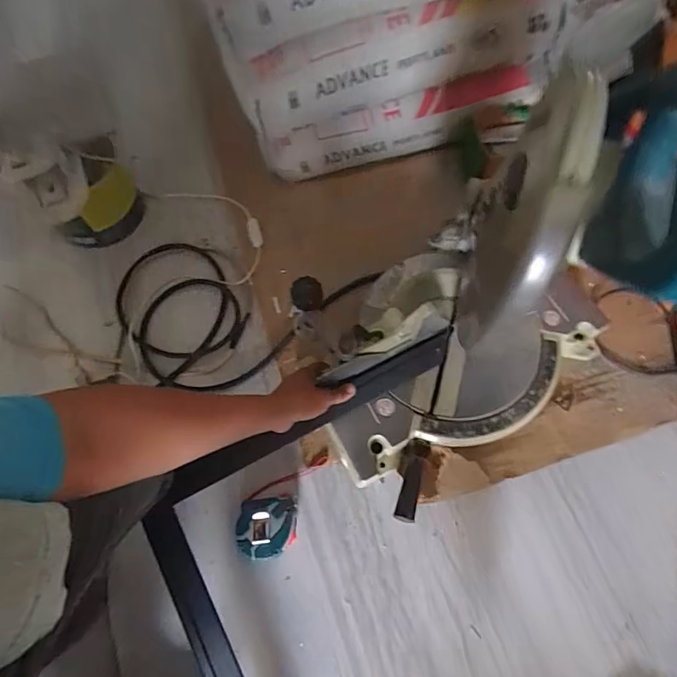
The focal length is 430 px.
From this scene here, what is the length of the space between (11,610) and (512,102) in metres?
0.99

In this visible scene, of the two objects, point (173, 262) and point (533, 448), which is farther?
point (173, 262)

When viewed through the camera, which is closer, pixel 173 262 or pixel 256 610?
pixel 256 610

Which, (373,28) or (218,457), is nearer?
(218,457)

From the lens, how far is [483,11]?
26.68 inches

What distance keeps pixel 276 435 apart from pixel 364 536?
0.21 metres

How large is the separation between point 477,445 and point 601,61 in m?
0.85

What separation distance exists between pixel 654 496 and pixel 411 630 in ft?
1.33

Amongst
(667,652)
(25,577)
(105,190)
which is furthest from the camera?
(105,190)

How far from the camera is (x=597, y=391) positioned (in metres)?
0.70

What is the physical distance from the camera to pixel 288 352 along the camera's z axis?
0.71 m

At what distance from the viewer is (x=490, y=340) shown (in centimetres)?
64.0

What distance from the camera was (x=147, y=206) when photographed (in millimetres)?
879

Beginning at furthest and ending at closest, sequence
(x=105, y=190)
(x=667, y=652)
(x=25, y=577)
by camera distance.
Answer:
(x=105, y=190) → (x=667, y=652) → (x=25, y=577)

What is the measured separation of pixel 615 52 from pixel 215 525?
3.847ft

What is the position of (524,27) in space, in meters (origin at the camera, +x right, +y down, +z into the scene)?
(0.305, -0.510, 0.705)

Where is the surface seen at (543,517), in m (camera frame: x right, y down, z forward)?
(0.298, 0.259, 0.624)

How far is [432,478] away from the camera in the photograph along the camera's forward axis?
1.980 ft

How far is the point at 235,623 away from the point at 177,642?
7.7 cm

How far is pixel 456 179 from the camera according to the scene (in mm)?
914

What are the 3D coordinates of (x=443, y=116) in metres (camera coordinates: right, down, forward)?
(0.197, -0.418, 0.810)

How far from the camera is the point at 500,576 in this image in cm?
60.6

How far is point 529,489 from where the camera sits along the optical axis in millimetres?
628
